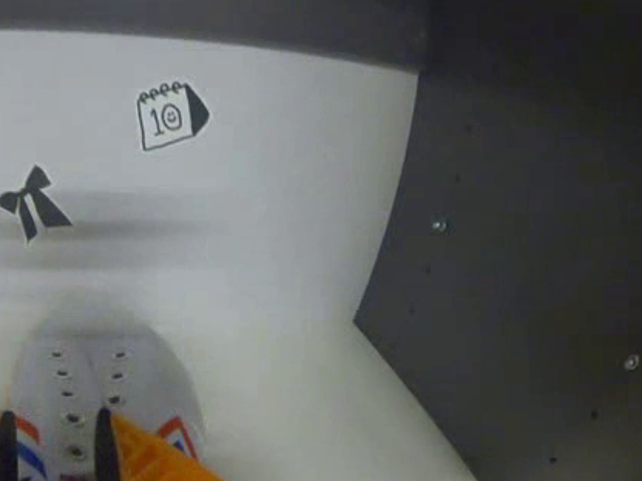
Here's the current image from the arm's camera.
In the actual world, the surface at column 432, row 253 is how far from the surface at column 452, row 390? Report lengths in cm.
approximately 9.3 centimetres

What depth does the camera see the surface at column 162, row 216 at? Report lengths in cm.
approximately 26.1 centimetres

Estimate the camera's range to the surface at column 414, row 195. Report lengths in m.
approximately 0.325 metres

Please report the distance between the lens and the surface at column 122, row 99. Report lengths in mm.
approximately 221 millimetres

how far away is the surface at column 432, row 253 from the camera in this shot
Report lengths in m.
approximately 0.308 metres

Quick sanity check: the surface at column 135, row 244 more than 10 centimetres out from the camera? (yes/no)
yes

